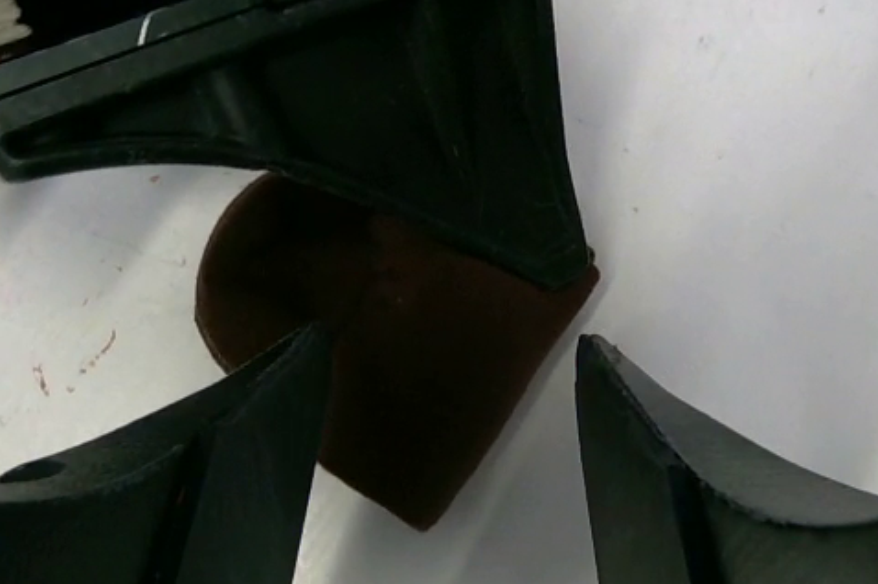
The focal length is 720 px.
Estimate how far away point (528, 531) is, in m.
0.183
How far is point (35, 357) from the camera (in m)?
0.191
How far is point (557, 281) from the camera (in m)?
0.172
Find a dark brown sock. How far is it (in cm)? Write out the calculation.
Location: (443, 338)
Endpoints: (223, 214), (515, 405)
Apparent size = √((515 − 223)² + (405 − 214)²) = 349 px
Actual size ≈ 9.0 cm
Depth = focal length × actual size ÷ apparent size = 720 × 9.0 ÷ 349 = 18.6 cm
